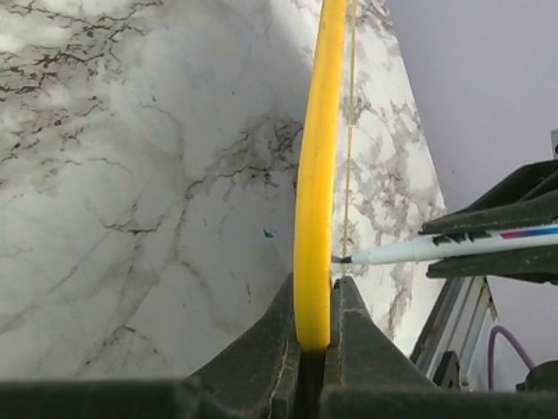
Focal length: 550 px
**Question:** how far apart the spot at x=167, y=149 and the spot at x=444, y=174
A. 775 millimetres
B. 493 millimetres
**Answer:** B

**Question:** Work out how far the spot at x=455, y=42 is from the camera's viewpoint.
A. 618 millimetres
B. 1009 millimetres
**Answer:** A

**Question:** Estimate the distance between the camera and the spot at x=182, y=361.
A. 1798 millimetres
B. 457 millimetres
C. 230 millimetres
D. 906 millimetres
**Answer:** C

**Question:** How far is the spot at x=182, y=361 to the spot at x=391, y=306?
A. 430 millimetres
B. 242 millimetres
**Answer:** B

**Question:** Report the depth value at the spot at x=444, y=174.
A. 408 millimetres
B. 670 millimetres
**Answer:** B

